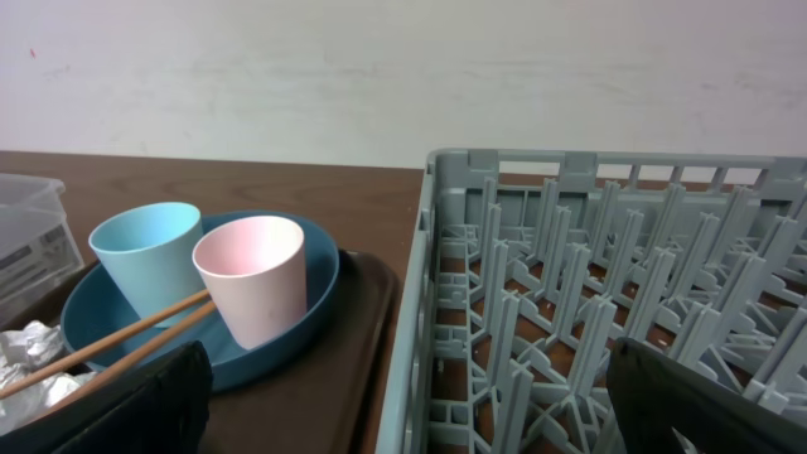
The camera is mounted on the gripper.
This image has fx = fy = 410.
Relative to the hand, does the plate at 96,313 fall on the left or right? left
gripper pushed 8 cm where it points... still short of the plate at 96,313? yes
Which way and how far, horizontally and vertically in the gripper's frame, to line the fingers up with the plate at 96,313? left by 23.2 cm; down by 11.7 cm
